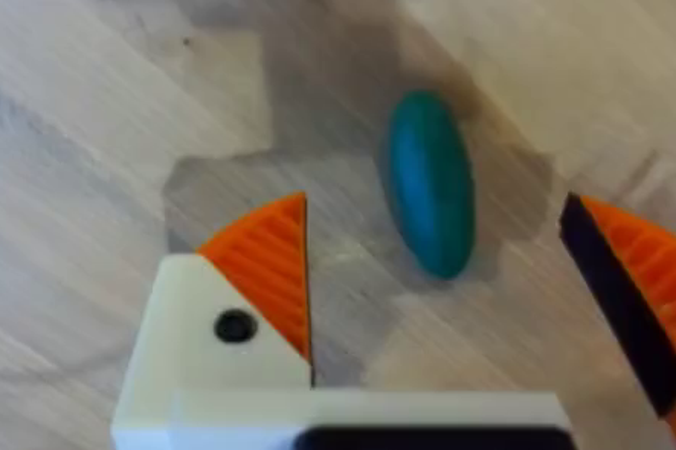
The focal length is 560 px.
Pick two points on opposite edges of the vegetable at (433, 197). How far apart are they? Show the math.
True span ≈ 8.3 cm
Opposite edges: (401, 100), (459, 272)
Span in pixels = sqrt((459 - 401)^2 + (272 - 100)^2) = 182 px
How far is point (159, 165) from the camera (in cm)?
24.1
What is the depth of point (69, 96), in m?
0.228
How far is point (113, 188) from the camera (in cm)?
24.1
